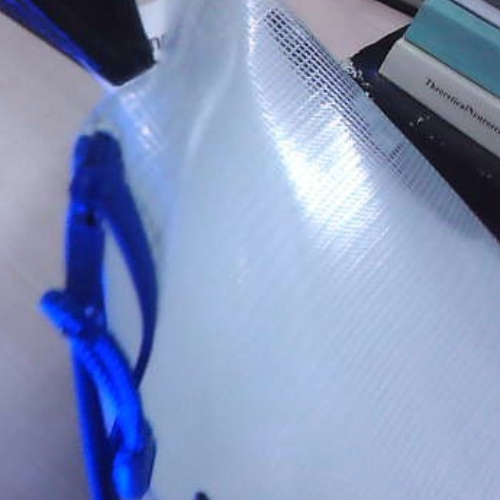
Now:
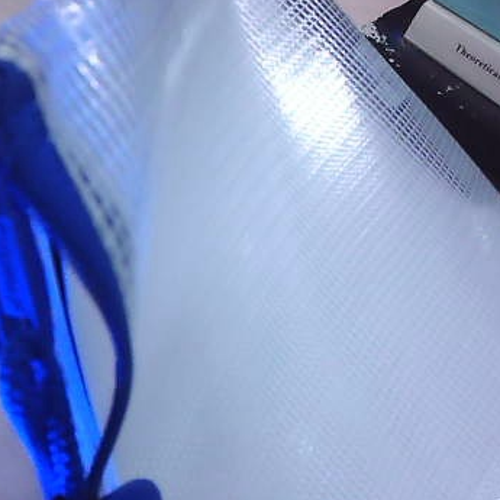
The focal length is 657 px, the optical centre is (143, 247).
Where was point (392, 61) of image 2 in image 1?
[369, 95]
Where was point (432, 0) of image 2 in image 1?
[404, 39]
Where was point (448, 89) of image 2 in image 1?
[420, 119]
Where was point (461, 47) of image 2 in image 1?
[430, 81]
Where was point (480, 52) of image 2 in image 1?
[448, 87]
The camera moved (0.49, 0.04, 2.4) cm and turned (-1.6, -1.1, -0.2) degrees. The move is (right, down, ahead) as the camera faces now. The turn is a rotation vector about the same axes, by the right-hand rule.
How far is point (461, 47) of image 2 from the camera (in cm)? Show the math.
Same point in image 1: (430, 81)
Lens distortion: small
Without the rotation = (430, 81) rotated by (1.6, 1.1, 0.2) degrees = (448, 61)
Disparity in y = 61 - 47 = 14 px
Pixels from centre = 61 - 247 = -186 px
Depth = (focal length * move down - pixels from centre * move ahead) / disparity = (657 * 0.04 - (-186) * 2.4) / 14 = (26.28 - (-446.4)) / 14 = 472.68 / 14 = 33.8 cm
